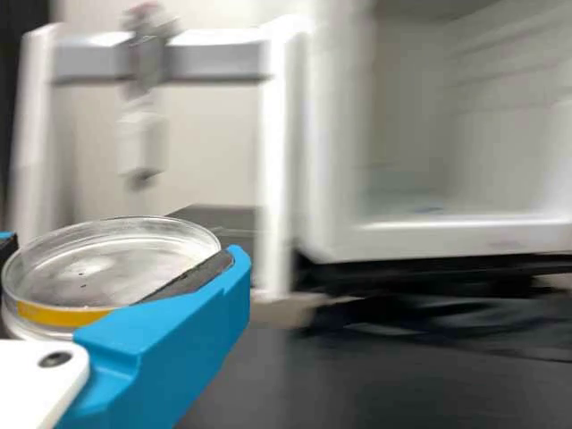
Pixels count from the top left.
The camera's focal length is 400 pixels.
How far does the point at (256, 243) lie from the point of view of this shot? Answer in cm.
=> 57.4 centimeters.
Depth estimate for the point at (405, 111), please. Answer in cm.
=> 64.3 centimeters.
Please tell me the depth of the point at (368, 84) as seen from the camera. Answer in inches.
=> 24.3 inches.
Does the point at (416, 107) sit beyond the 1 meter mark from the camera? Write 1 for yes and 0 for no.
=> 0
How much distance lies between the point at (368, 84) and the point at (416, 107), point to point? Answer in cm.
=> 9.2 centimeters.
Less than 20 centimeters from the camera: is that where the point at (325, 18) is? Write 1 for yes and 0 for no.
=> 0
